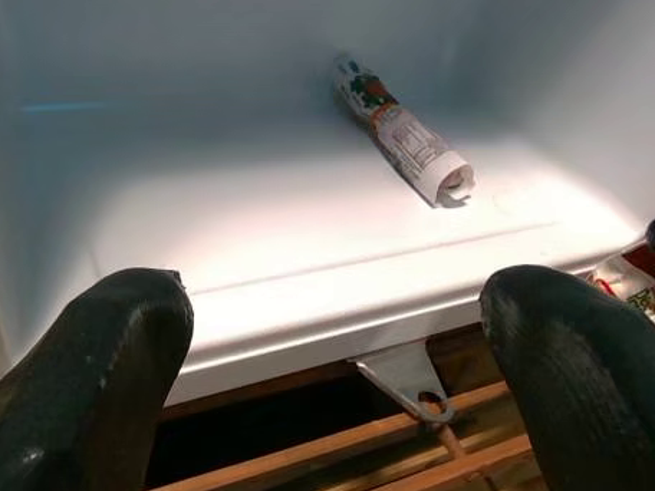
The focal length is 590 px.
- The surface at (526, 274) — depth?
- The depth is 96 mm.
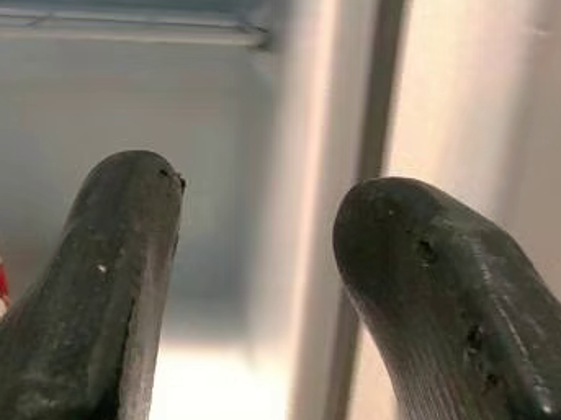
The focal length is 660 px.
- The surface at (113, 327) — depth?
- The depth is 62 mm.
